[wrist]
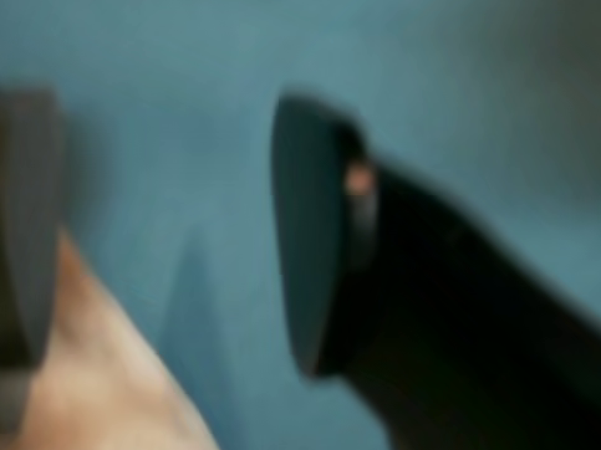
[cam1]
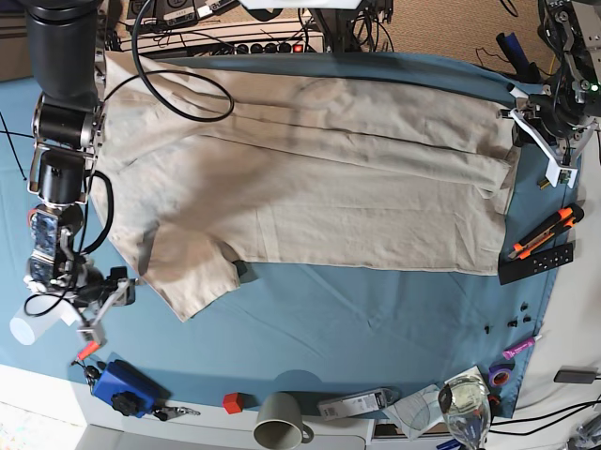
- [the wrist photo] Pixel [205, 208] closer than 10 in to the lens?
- yes
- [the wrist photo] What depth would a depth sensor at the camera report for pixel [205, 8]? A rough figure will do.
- 6 in
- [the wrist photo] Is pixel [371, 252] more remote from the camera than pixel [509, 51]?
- no
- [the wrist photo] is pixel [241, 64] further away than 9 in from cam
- no
